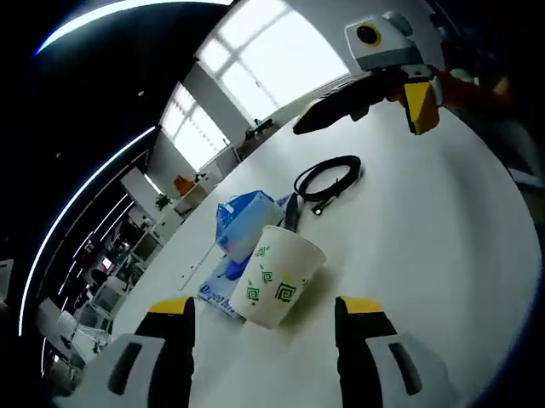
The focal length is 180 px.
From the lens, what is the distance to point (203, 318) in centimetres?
23.6

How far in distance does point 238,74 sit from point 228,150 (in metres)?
1.242

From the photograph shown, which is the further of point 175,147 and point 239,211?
point 175,147

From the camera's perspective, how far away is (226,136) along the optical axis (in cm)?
309.7

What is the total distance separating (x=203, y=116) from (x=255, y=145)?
162.9 cm

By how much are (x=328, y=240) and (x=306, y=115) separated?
0.145 meters

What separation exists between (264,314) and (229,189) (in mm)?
716

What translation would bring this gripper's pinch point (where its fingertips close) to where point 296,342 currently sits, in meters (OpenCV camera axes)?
(0.029, 0.065, 0.012)

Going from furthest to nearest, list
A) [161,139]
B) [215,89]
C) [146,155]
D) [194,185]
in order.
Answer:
[146,155] > [161,139] > [194,185] > [215,89]

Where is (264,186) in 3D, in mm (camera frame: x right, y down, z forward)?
(-11, -87, 509)

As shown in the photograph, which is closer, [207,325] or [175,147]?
[207,325]

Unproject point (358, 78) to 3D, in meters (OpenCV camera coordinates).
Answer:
(0.095, -0.145, 0.129)

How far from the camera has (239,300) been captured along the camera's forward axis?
0.472 ft

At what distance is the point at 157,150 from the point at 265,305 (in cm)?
599.4

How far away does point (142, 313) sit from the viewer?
0.403 meters

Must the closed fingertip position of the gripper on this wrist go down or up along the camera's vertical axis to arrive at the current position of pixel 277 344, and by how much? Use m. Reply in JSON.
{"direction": "down", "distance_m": 0.074}

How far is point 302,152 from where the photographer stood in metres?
0.537

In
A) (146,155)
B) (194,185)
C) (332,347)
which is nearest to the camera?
(332,347)

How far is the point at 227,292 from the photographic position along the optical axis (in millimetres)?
229

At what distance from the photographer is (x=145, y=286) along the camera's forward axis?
0.576 meters

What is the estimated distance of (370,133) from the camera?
355mm

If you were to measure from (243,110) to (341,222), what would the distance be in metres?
2.930

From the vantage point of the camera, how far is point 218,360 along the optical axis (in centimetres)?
15.9

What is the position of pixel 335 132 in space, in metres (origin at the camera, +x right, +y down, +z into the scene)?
(0.218, -0.274, 0.508)

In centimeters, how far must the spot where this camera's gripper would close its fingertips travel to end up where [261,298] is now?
2.2

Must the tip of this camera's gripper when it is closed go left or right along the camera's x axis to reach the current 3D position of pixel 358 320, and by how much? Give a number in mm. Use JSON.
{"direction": "right", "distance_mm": 46}

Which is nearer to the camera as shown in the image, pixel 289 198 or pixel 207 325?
pixel 207 325
